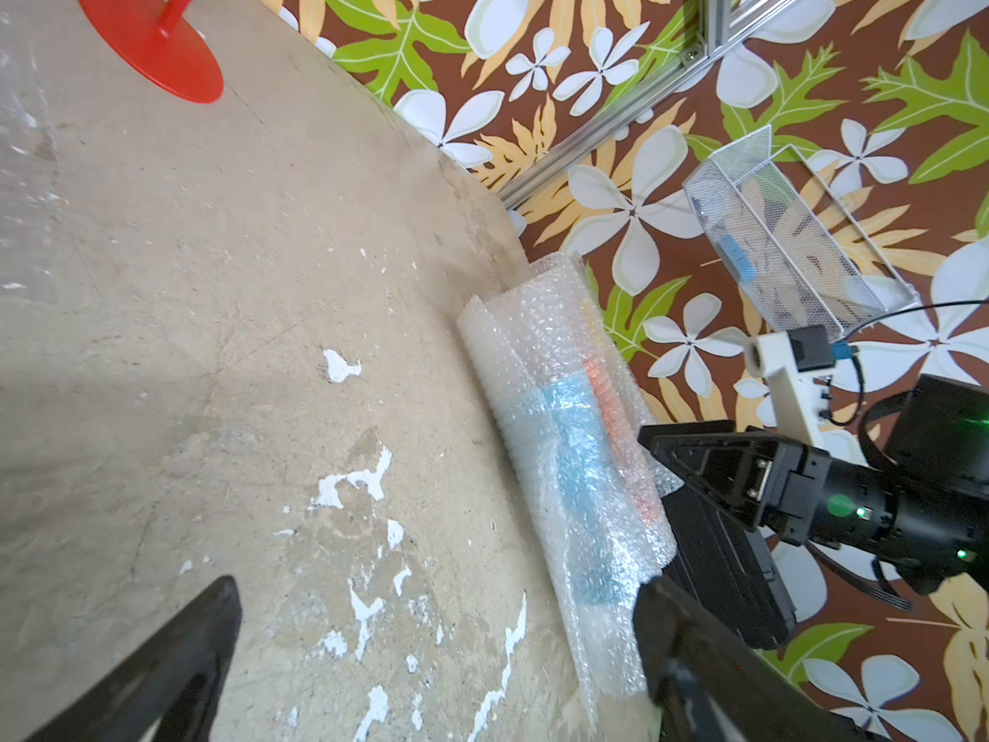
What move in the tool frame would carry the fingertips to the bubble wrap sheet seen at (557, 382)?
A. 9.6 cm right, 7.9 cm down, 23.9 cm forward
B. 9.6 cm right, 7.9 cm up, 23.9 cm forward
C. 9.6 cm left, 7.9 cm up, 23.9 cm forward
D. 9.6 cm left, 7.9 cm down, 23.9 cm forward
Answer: A
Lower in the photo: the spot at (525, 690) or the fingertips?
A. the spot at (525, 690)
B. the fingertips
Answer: A
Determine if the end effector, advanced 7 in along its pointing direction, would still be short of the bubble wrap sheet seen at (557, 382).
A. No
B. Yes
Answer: B
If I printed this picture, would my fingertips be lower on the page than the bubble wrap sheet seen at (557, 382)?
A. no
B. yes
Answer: B
